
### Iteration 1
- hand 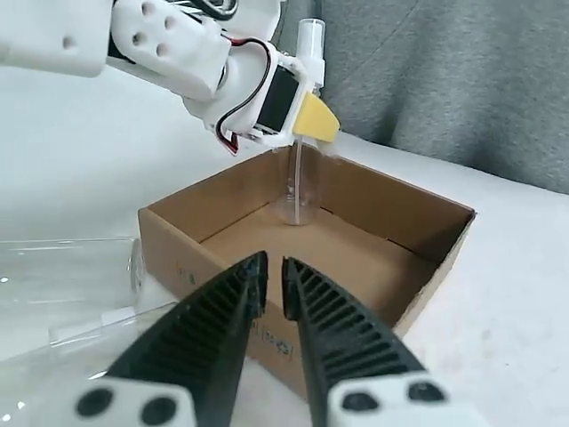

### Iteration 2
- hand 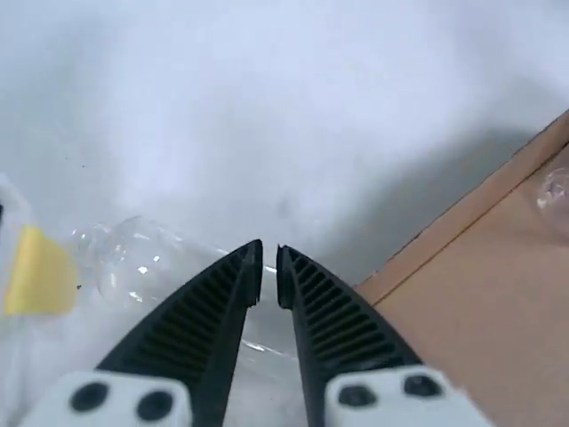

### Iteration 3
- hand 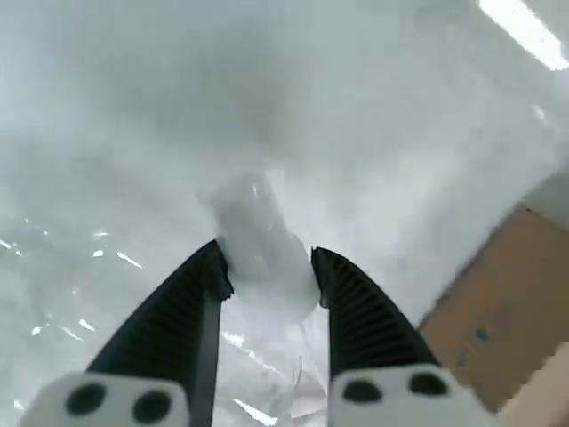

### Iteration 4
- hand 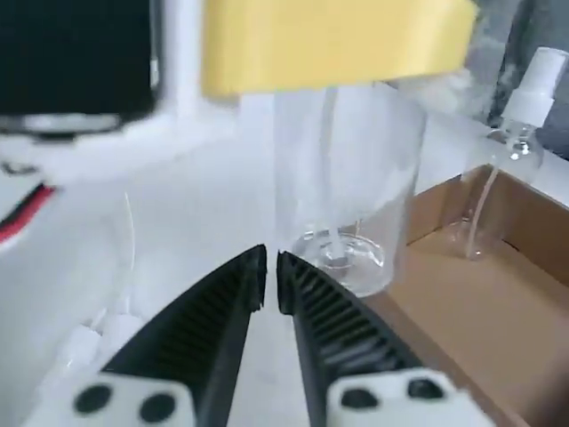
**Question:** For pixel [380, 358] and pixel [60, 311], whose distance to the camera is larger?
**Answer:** Pixel [60, 311].

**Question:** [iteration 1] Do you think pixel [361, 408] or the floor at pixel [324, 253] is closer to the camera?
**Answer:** Pixel [361, 408].

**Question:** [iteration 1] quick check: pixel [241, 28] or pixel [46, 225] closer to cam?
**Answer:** Pixel [241, 28].

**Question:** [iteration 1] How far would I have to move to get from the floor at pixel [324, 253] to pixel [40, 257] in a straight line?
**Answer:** ~19.8 cm.

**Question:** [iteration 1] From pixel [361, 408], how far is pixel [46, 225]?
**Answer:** ~30.3 cm.

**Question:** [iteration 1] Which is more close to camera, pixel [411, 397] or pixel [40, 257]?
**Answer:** Pixel [411, 397].

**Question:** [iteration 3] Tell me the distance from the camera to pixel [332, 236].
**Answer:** ~16.0 cm.

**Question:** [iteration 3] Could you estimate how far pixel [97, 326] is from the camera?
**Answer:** ~16.7 cm.

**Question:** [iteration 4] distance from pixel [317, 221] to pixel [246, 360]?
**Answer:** ~14.4 cm.

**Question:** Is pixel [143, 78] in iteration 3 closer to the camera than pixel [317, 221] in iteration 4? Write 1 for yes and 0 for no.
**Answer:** 1

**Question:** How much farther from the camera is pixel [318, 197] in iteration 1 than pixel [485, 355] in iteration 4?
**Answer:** 4.9 cm.

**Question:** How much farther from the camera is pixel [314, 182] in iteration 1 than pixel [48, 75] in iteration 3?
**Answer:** 18.5 cm.

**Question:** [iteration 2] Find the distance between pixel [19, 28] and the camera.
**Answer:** ~28.8 cm.

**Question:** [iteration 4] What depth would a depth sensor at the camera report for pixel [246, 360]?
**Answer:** ~25.4 cm.

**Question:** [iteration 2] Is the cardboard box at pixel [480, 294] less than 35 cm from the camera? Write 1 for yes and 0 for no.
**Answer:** 1

